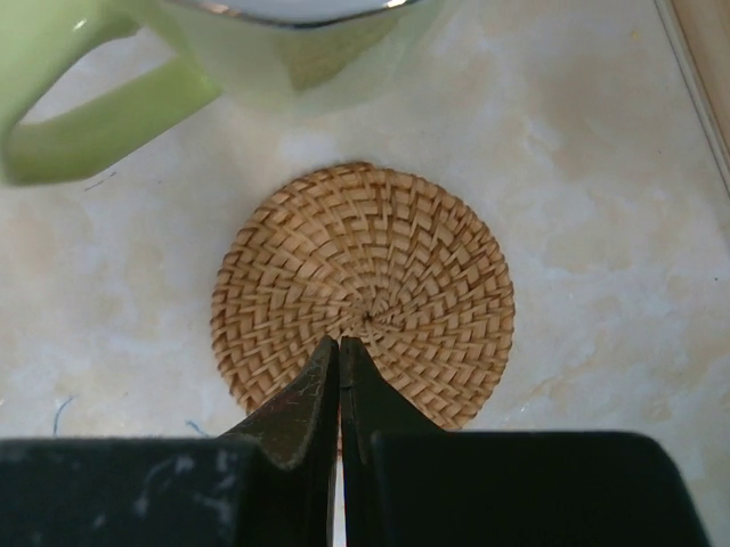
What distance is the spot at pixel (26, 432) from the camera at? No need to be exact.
17 centimeters.
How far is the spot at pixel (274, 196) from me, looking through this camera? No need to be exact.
17 centimeters.
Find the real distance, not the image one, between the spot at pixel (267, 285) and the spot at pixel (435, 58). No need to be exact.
10 centimeters.
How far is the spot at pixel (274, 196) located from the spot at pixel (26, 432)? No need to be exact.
12 centimeters.
